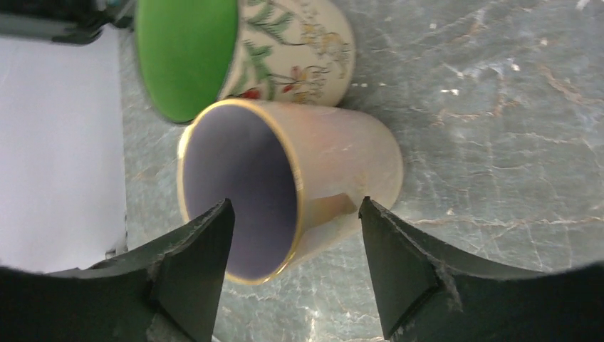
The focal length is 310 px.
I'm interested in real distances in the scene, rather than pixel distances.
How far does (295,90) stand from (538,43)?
0.130 meters

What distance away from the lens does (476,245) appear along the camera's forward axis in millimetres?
187

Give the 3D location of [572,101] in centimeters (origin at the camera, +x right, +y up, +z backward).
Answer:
(13.7, 3.6, -15.4)

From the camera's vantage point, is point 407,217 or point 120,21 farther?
point 120,21

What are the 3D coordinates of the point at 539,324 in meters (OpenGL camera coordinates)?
(0.035, -0.022, -0.044)

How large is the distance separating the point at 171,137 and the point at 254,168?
0.242 m

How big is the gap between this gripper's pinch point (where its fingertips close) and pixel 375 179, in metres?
0.048

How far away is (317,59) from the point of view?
18.5cm

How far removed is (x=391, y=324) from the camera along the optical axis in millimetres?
104

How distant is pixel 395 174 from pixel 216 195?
0.111m

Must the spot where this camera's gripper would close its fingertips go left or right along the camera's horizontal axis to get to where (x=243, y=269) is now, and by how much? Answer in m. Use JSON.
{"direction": "left", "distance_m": 0.025}

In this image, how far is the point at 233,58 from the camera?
0.143 metres

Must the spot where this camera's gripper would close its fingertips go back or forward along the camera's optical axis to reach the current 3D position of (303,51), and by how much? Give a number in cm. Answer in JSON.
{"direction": "forward", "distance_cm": 2.4}

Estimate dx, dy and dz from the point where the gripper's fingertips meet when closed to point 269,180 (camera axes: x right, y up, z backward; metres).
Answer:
(-0.017, 0.012, -0.035)

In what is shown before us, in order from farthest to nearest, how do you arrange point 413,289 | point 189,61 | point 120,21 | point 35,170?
point 35,170
point 120,21
point 189,61
point 413,289

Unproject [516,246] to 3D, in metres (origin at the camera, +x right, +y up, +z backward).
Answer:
(0.123, -0.042, -0.175)

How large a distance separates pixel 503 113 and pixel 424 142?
4.6 centimetres

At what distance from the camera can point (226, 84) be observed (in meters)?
0.145

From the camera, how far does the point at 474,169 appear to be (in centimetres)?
18.3

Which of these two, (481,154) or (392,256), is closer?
(392,256)

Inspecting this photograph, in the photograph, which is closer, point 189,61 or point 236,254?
point 236,254

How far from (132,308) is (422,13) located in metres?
0.213

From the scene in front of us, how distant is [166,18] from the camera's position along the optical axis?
0.645 ft

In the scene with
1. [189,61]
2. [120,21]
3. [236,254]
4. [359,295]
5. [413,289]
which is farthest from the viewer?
[120,21]

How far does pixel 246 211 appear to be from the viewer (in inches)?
6.82

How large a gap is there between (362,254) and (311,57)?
0.147 metres

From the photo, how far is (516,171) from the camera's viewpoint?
0.561ft
